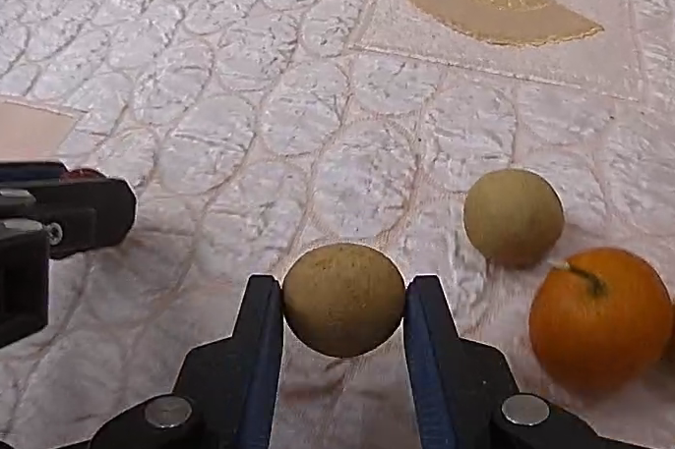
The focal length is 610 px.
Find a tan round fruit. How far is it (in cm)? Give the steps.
Location: (339, 289)
Edge pixels: (282, 300), (403, 300)
Size in the image = 403 - 282 = 121 px
Real size ≈ 2.3 cm
Depth = focal length * real size / size in the image = 610 * 2.3 / 121 = 11.6 cm
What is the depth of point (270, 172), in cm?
18.7
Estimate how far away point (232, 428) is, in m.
0.077
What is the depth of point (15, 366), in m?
0.151
